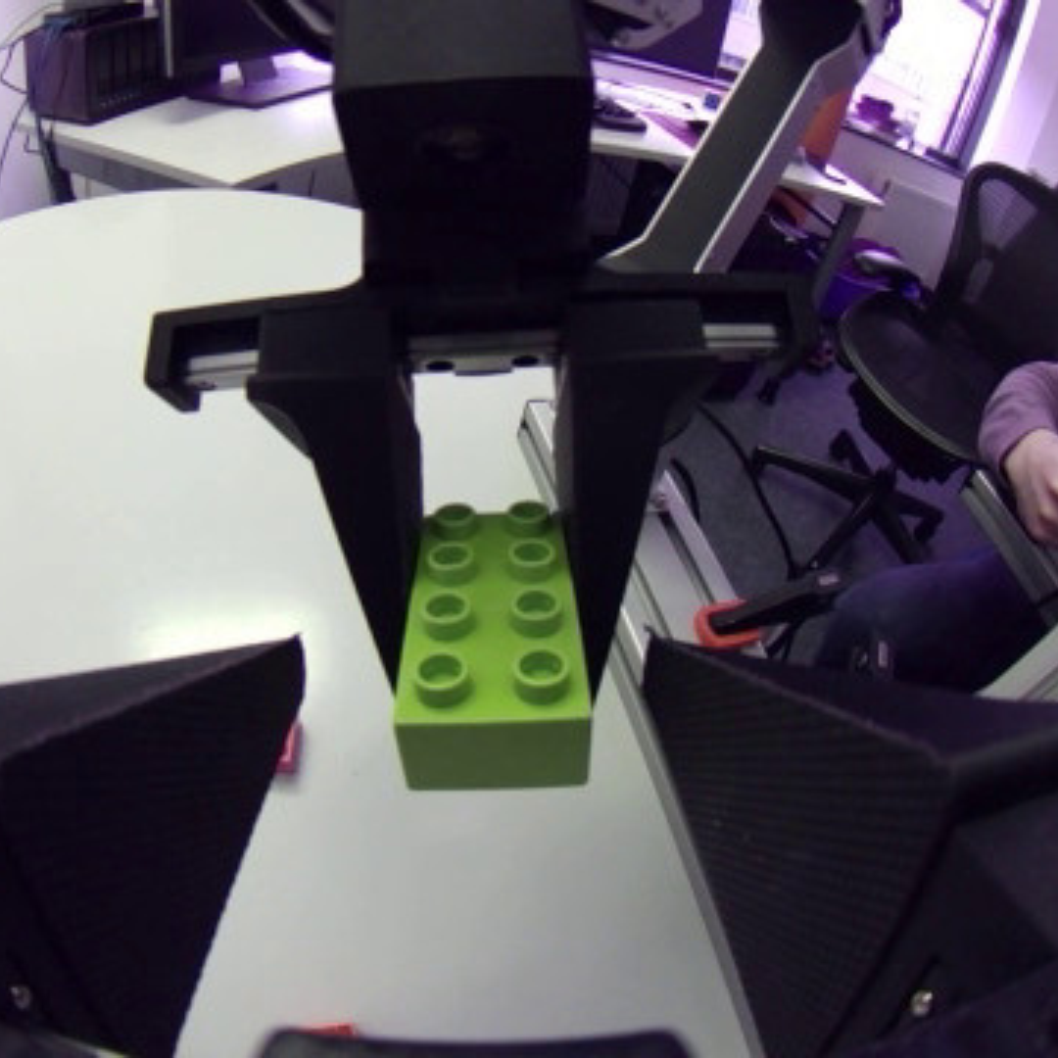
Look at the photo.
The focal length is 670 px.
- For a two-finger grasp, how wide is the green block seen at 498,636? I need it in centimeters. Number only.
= 3.0
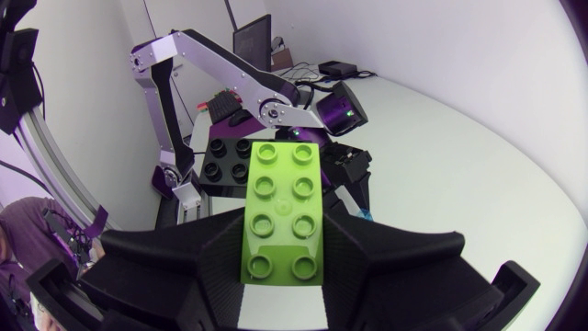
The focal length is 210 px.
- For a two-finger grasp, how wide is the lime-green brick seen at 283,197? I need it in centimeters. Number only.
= 3.4
